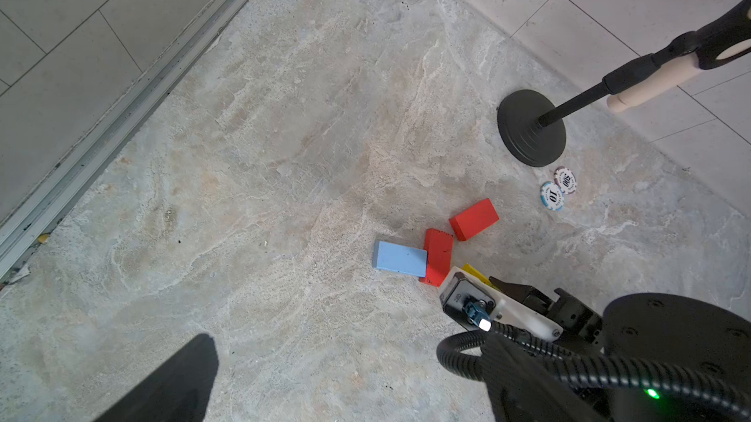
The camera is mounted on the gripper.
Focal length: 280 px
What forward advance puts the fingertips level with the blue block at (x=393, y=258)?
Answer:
about 6.9 inches
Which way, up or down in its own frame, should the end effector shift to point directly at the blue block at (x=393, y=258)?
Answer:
down
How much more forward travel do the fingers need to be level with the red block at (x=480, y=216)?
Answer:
about 9.0 inches
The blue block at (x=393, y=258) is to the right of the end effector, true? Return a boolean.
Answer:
true
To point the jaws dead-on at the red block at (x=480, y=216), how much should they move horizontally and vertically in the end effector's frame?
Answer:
right 6.3 inches, down 4.0 inches
